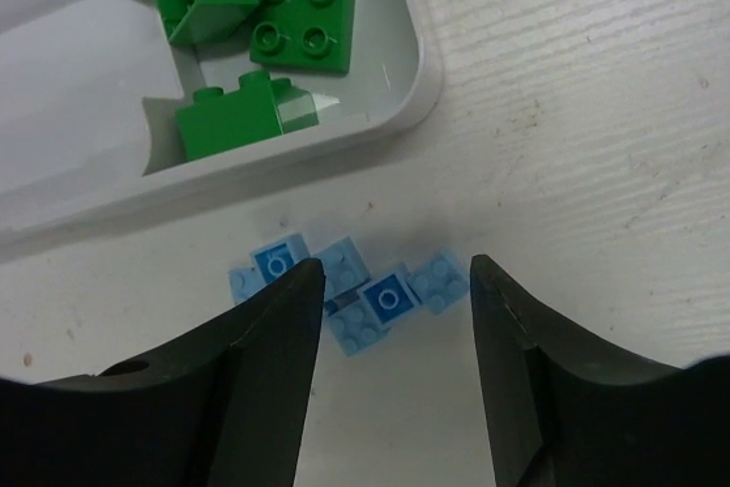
**What sign is the white tray seen at 90,78's horizontal offset from centre if leftward counts as positive, negative or positive?**
positive

**A puck slides from the white tray seen at 90,78 horizontally toward the right border of the image. Will it go over the image's central vertical line?**
yes

